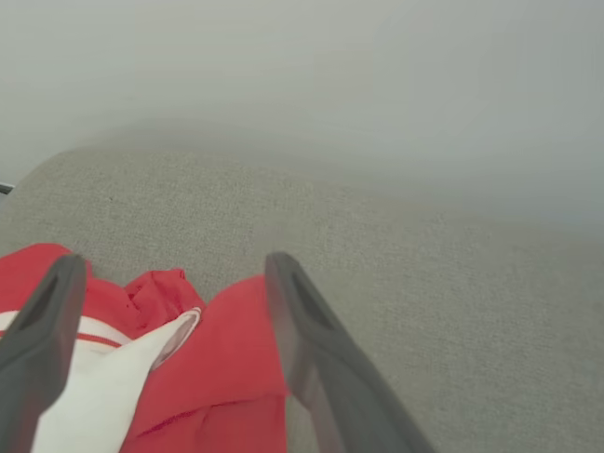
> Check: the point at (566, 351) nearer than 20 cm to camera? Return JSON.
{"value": false}
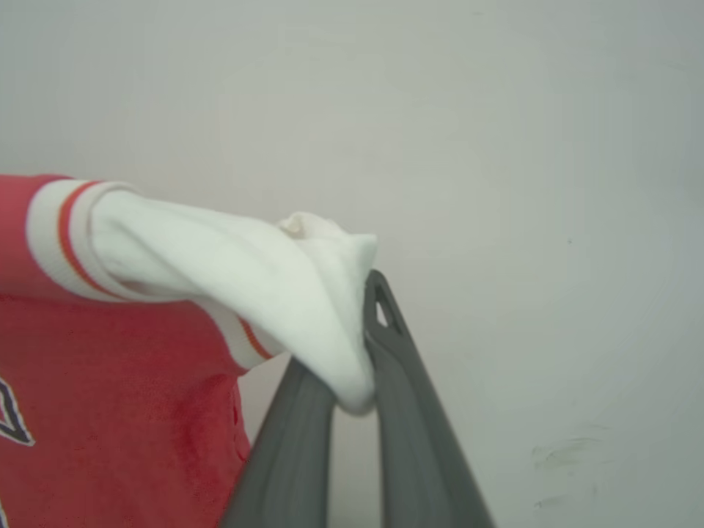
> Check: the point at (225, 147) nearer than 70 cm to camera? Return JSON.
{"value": true}
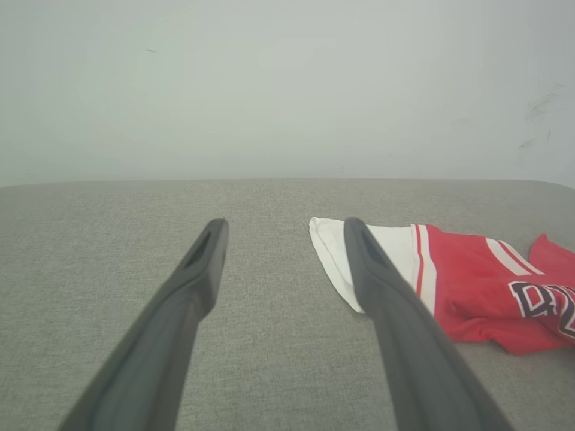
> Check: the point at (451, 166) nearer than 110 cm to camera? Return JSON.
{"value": true}
